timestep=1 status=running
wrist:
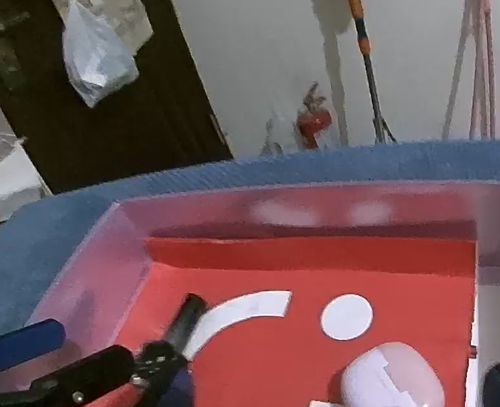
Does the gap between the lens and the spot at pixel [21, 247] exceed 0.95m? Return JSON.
{"result": false}
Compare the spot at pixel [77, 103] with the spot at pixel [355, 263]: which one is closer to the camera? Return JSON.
{"result": "spot at pixel [355, 263]"}
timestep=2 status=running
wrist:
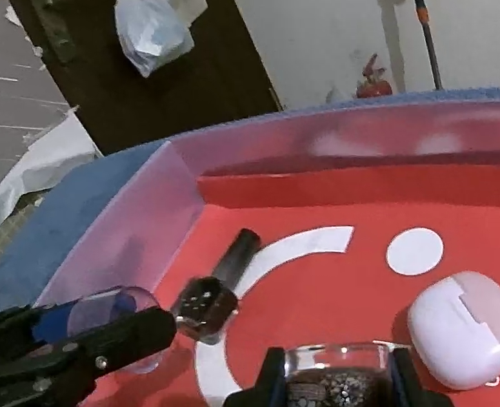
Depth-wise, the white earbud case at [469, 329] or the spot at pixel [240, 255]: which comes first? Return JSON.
{"result": "white earbud case at [469, 329]"}
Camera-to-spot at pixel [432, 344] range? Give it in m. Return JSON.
{"result_m": 0.138}
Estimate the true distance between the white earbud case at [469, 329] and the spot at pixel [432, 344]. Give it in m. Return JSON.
{"result_m": 0.016}
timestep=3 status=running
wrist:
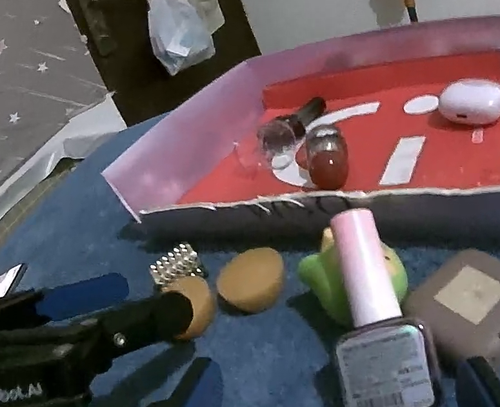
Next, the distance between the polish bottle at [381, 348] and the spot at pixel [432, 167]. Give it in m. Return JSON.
{"result_m": 0.155}
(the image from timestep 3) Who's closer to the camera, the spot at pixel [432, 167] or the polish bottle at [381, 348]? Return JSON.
{"result": "polish bottle at [381, 348]"}
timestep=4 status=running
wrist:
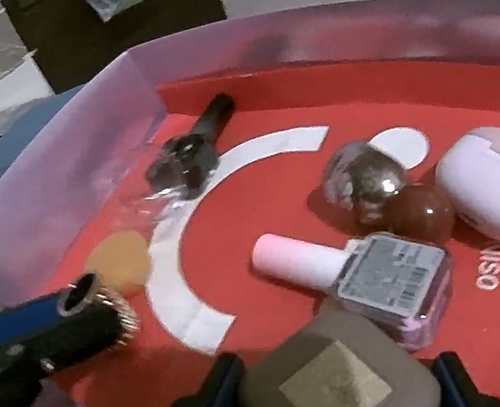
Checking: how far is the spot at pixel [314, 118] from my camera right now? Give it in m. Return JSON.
{"result_m": 0.229}
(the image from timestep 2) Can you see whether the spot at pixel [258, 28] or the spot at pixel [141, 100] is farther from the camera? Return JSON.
{"result": "spot at pixel [258, 28]"}
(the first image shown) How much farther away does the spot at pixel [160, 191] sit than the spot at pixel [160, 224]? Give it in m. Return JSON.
{"result_m": 0.140}
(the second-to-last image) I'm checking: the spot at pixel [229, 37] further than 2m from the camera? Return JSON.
{"result": false}
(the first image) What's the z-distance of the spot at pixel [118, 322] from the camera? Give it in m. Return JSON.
{"result_m": 0.303}
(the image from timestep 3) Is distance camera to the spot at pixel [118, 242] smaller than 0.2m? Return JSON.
{"result": false}
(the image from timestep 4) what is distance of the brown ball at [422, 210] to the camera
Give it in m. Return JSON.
{"result_m": 0.133}
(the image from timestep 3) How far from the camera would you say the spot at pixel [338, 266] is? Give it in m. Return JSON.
{"result_m": 0.142}
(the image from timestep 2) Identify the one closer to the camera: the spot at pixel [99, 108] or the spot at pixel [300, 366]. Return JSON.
{"result": "spot at pixel [300, 366]"}
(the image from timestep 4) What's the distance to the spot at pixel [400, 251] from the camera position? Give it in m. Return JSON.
{"result_m": 0.126}
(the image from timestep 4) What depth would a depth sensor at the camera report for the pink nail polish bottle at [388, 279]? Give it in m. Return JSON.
{"result_m": 0.120}
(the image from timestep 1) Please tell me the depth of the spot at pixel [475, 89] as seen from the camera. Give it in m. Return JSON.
{"result_m": 1.146}
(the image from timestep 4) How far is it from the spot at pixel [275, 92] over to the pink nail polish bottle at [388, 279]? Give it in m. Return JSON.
{"result_m": 0.155}
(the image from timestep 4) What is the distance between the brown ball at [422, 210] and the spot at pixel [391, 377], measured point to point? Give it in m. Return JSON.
{"result_m": 0.065}
